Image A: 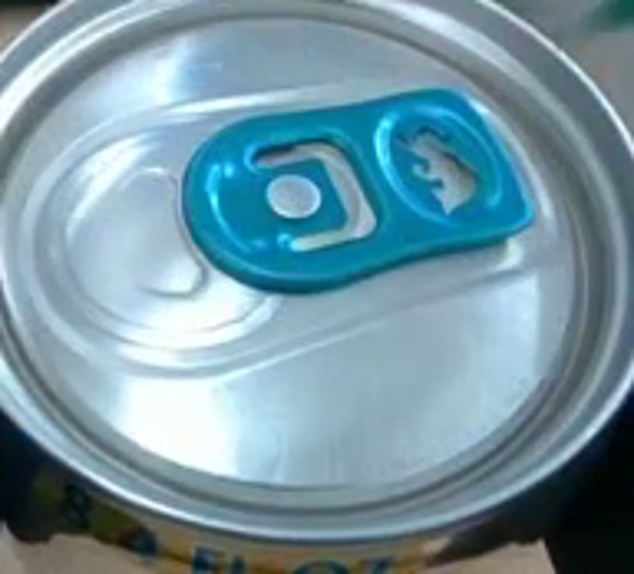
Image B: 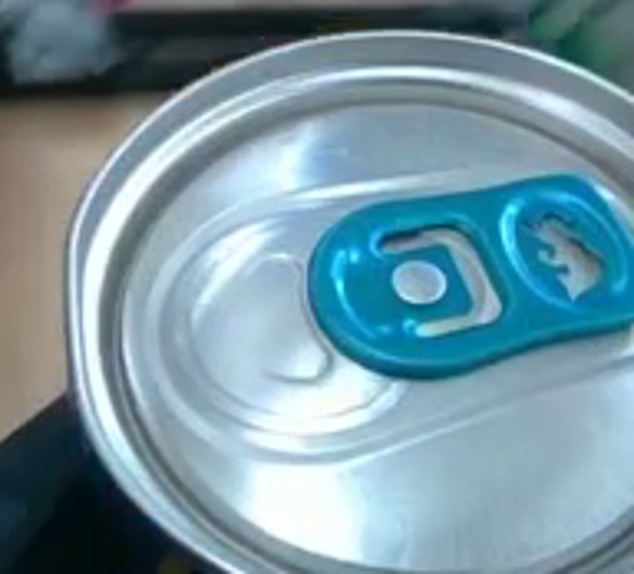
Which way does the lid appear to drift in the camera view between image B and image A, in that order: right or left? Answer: left
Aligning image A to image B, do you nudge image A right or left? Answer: right
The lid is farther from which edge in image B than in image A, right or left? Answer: left
